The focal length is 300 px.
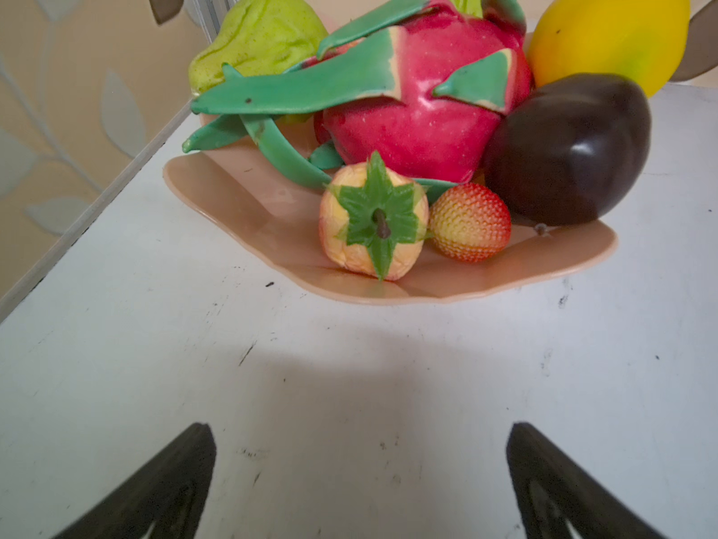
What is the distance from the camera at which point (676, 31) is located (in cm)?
12.6

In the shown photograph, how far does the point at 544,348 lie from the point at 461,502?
84 millimetres

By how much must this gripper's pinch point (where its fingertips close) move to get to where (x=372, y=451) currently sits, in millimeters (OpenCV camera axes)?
(6, 27, 43)

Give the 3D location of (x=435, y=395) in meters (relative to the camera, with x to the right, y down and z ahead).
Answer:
(0.038, 0.059, 0.149)

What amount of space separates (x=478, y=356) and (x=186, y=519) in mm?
136

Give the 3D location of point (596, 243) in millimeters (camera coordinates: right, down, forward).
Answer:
(92, -10, 115)

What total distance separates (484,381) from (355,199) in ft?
0.356

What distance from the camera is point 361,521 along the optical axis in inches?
4.88

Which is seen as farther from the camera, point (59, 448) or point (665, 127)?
point (665, 127)

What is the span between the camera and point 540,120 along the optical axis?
0.399ft

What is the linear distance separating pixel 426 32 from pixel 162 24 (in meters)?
0.339

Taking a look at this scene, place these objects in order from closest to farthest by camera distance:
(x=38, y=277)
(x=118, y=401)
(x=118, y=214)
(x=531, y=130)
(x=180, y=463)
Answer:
(x=180, y=463) < (x=531, y=130) < (x=118, y=401) < (x=118, y=214) < (x=38, y=277)

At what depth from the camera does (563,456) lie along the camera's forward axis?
76 mm

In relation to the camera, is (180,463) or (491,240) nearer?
(180,463)

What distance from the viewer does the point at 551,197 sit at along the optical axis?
0.413 feet

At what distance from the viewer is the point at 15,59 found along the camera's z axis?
0.217m

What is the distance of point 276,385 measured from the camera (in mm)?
153

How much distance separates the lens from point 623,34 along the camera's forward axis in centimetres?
12.6

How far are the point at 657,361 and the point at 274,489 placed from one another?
200mm

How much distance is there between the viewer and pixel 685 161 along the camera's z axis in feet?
0.782

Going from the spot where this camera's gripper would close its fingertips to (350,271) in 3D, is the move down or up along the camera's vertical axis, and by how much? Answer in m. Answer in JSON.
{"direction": "up", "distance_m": 0.050}

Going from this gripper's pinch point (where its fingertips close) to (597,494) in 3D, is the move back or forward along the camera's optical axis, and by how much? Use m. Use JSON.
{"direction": "back", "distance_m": 0.030}

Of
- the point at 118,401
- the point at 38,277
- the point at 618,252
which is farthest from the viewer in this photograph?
the point at 38,277

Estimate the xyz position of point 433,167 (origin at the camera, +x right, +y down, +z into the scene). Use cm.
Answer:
(3.7, -4.7, 14.9)

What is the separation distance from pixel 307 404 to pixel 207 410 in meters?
0.049

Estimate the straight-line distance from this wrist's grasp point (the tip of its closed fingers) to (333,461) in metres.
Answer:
0.052

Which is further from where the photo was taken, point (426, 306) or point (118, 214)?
point (118, 214)
